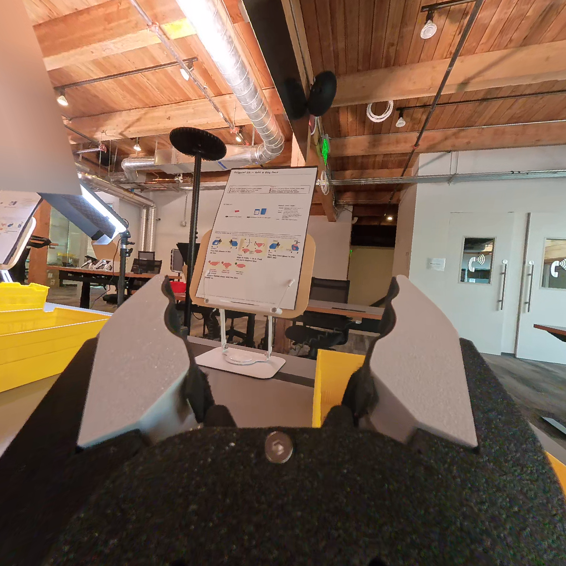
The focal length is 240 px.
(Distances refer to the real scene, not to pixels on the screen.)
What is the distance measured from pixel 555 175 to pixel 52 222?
9.100 meters

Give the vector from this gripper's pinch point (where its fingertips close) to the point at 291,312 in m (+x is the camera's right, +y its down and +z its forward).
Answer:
(0.023, 0.082, 0.448)

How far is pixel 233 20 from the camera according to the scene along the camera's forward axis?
2.015m

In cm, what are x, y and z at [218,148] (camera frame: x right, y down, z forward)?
(-48.8, -102.2, 180.7)

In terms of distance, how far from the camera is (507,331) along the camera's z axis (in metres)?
3.927

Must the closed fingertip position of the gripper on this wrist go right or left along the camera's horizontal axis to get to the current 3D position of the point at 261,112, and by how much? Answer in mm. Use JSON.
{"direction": "left", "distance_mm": 227}

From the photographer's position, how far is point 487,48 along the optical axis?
242.3 centimetres

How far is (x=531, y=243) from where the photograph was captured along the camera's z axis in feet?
12.632

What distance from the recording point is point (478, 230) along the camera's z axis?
4.056 metres

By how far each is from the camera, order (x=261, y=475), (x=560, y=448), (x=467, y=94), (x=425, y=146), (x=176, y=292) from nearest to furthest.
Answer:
(x=261, y=475) → (x=560, y=448) → (x=176, y=292) → (x=467, y=94) → (x=425, y=146)

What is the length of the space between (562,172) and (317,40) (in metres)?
4.018

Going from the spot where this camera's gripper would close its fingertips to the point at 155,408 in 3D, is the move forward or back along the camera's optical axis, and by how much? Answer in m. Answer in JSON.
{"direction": "back", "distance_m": 0.084}

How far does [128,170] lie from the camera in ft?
14.033

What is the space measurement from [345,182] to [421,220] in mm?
1528

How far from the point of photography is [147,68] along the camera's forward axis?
292.0 centimetres

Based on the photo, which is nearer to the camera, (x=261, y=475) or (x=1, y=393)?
(x=261, y=475)

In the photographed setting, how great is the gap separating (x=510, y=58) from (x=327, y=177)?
2535 millimetres

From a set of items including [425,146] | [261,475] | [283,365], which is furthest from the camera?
[425,146]

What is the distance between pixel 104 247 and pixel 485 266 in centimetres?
561.0

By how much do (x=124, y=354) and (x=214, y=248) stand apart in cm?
64.8

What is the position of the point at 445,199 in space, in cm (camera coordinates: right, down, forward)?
(286.7, -146.8, 418.7)

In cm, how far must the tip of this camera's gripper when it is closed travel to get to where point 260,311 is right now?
46.5

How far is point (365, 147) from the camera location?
3985mm

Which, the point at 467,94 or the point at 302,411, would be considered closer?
the point at 302,411

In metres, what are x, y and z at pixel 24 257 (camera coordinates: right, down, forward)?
(-3.924, -0.391, 3.598)

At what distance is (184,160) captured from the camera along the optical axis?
3.728 metres
